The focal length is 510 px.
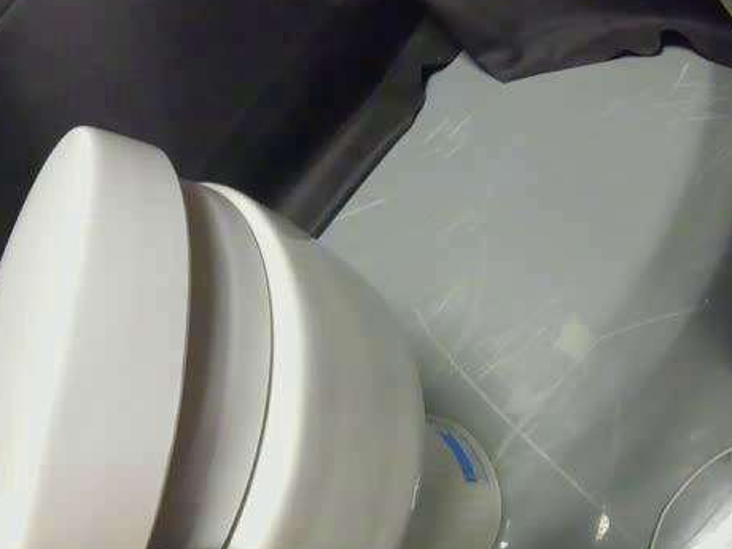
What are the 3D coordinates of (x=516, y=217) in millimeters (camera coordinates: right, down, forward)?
(222, -101, 713)

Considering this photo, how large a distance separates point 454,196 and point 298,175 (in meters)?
0.310

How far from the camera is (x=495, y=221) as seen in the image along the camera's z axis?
0.736 meters

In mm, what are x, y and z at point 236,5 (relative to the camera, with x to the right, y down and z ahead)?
(-155, -541, 750)

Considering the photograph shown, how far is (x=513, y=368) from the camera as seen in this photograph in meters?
0.604

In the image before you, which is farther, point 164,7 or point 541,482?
point 164,7

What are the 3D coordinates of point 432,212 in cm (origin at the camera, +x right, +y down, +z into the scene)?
(11.4, -11.8, 84.1)

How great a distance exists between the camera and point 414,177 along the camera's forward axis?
917 millimetres

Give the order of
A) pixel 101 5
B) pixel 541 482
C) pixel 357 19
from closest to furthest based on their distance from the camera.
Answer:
pixel 541 482 < pixel 101 5 < pixel 357 19

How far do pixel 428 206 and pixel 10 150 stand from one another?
2.158 ft

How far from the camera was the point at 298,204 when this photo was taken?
3.241 feet

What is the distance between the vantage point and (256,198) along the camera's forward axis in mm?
927

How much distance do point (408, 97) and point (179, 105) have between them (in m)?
0.458

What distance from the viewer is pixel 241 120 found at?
2.762ft

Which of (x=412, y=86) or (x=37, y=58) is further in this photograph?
(x=412, y=86)

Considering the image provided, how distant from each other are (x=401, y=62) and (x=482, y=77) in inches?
7.07

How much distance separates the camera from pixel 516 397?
0.579 m

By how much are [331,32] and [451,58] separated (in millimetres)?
238

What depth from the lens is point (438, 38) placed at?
36.09 inches

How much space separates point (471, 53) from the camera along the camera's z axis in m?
0.837

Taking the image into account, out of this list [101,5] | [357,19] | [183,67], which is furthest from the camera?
[357,19]

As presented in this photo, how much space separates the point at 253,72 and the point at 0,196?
0.482m

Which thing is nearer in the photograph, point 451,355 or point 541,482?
point 541,482
